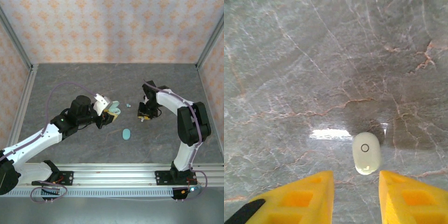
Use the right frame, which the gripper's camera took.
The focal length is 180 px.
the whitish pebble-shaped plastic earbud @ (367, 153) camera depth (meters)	0.098
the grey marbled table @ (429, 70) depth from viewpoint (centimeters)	8.3
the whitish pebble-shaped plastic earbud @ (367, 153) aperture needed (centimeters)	1.6
